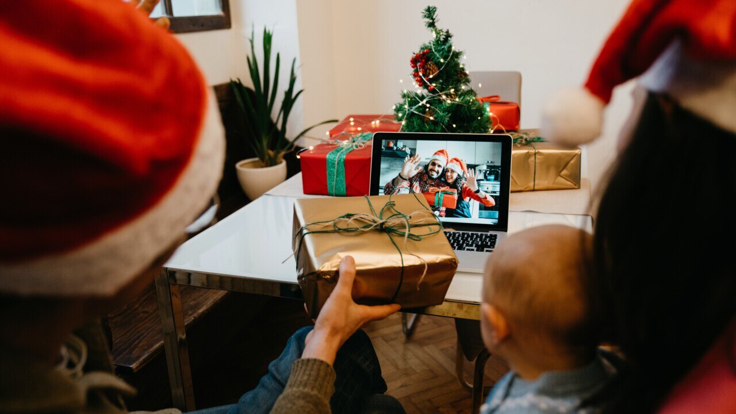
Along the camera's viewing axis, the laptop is 142.7 cm out.
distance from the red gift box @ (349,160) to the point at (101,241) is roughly 97.7 cm
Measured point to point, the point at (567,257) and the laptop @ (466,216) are 58.2 cm apart.
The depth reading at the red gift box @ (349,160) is 161.4 cm.
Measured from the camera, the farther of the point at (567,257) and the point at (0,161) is the point at (567,257).
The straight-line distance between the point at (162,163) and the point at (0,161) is 15.3 cm.
